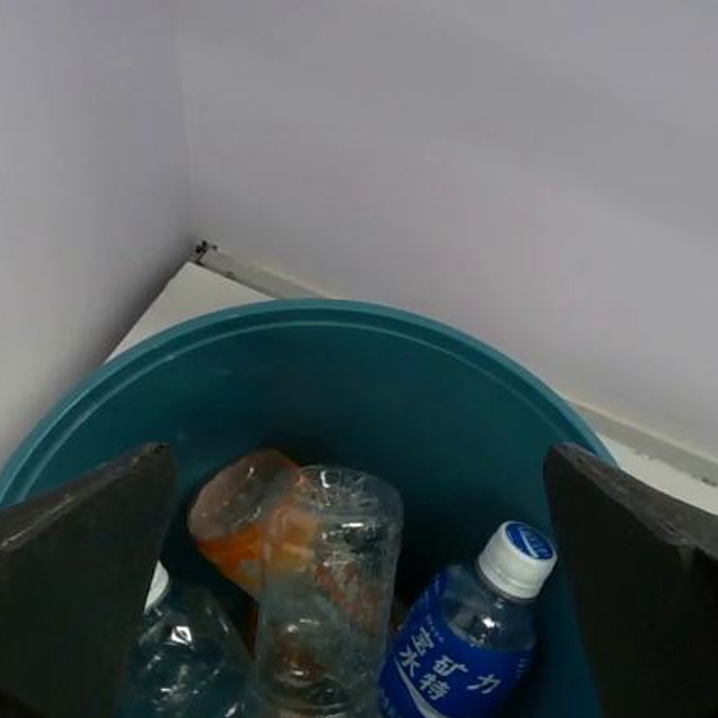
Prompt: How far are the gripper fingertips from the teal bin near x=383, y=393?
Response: 0.164 m.

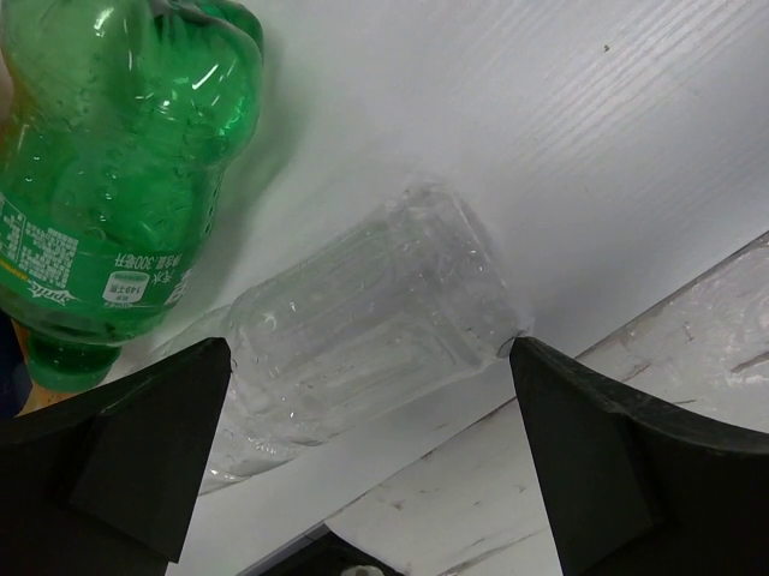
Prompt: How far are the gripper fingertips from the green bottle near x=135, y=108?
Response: 0.091 m.

